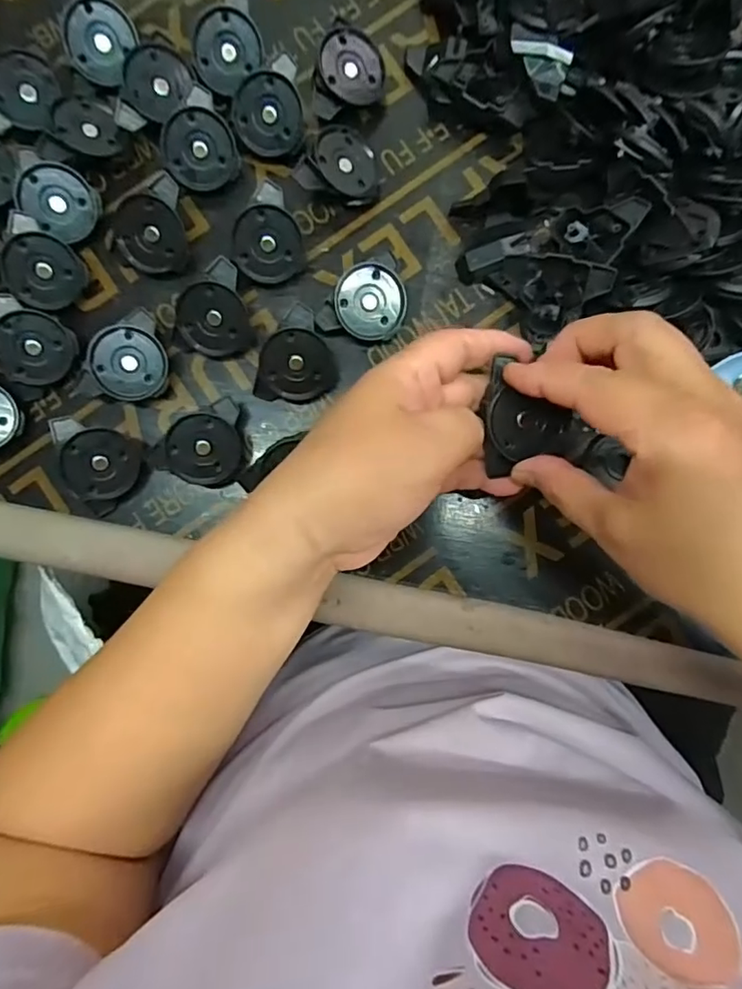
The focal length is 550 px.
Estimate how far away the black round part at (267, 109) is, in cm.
33.2
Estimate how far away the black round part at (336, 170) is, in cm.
33.2
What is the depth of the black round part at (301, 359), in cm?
33.1
